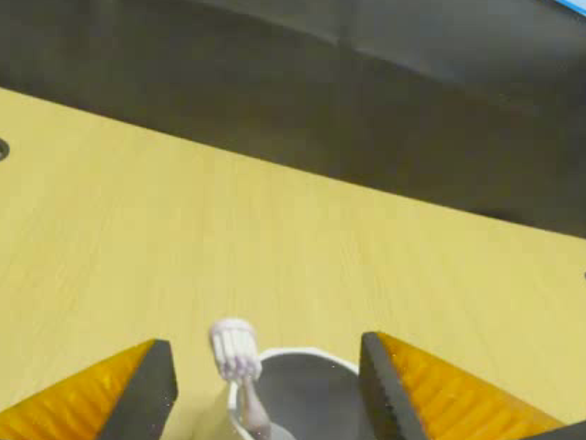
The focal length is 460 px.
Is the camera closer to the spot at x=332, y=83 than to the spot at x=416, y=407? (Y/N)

N

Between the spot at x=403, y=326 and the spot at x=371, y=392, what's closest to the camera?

spot at x=371, y=392

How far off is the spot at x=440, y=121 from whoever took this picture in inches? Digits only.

24.3

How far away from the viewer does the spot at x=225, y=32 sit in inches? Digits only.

20.5

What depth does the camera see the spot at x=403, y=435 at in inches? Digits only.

3.8

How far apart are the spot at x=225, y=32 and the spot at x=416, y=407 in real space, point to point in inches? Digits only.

21.1

